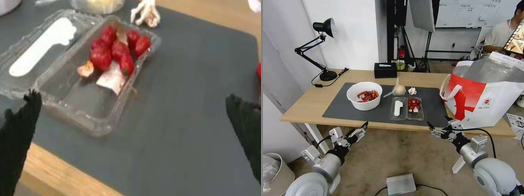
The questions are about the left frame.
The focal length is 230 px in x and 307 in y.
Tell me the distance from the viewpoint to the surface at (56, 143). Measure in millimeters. 254
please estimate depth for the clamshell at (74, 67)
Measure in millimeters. 340
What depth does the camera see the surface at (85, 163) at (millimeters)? 243
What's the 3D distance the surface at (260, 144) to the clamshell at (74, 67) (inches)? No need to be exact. 11
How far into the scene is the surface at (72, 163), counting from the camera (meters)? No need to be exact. 0.24
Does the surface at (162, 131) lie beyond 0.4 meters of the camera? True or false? false
